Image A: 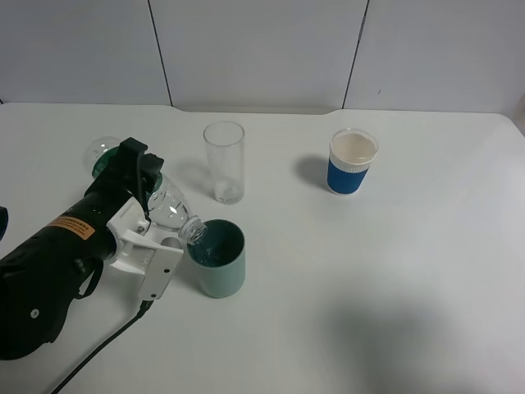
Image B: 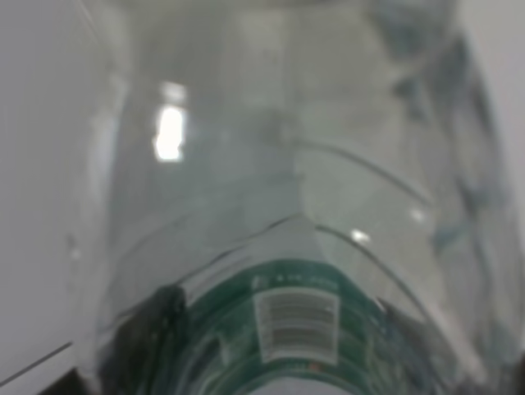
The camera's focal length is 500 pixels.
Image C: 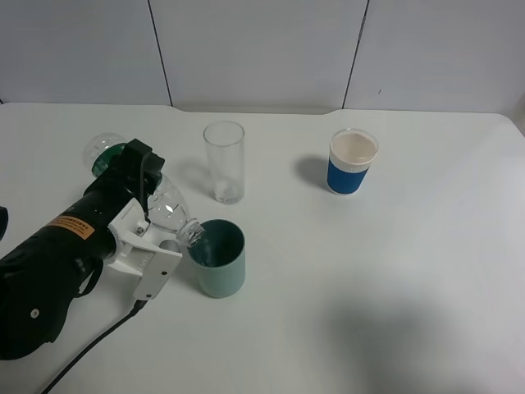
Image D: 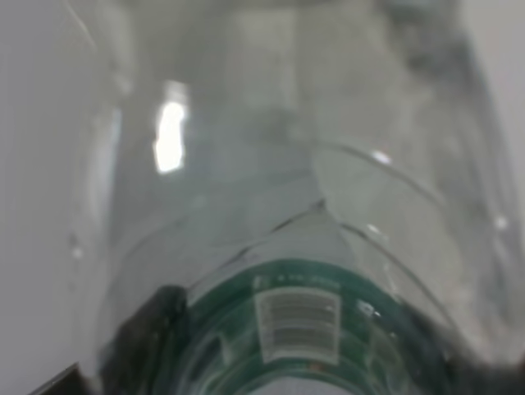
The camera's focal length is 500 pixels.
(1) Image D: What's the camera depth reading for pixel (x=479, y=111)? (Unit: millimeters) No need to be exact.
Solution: 244 millimeters
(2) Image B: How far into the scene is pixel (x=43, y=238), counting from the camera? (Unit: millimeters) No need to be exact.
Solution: 244 millimeters
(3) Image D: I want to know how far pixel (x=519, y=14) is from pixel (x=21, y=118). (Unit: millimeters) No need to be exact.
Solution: 219 millimeters
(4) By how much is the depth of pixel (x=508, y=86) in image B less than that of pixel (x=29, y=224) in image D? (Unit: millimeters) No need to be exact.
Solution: 32 millimeters
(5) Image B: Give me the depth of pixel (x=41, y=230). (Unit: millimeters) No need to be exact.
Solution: 244 millimeters
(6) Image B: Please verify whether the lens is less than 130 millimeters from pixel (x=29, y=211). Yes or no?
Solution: no
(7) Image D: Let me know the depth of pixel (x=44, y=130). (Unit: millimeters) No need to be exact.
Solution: 241 millimeters
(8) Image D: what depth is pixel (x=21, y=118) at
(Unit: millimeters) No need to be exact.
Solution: 236 millimeters
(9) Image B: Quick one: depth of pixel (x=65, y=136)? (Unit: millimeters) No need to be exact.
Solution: 243 millimeters
